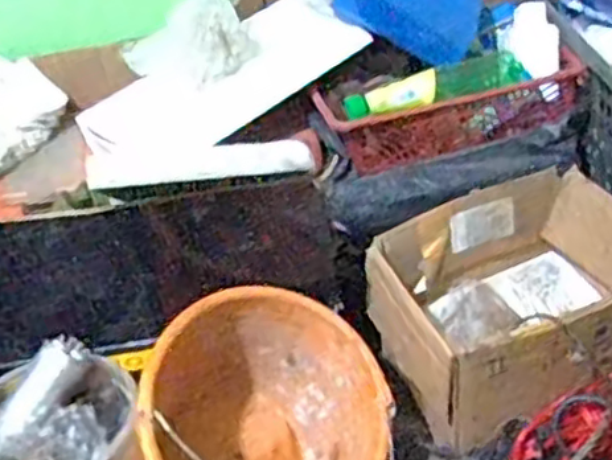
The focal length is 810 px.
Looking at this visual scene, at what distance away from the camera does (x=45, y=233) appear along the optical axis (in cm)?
84.5

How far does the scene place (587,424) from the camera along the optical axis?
841 mm

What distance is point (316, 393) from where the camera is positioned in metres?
0.93

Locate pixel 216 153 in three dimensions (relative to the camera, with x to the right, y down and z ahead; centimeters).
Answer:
(-8.4, -7.3, 78.9)

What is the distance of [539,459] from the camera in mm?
848

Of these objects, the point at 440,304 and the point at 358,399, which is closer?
the point at 358,399

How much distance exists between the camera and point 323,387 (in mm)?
917

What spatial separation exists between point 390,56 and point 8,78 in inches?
18.66

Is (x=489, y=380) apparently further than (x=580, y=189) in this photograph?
No

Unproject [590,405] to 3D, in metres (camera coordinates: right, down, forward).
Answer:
(0.303, 0.187, 0.843)

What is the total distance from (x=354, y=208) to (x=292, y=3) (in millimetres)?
289

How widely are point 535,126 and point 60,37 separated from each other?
611mm

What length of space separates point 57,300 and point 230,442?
24.7cm

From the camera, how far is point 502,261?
1.04 m

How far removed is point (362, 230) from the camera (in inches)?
38.92

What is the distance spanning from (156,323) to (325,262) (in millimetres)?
190

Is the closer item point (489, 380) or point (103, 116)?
point (489, 380)

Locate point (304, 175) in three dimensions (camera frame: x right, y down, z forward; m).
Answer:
(0.000, -0.053, 0.785)

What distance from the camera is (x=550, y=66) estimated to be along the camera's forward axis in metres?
1.00

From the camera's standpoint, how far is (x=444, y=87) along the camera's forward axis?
3.263ft

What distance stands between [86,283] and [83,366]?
0.09m
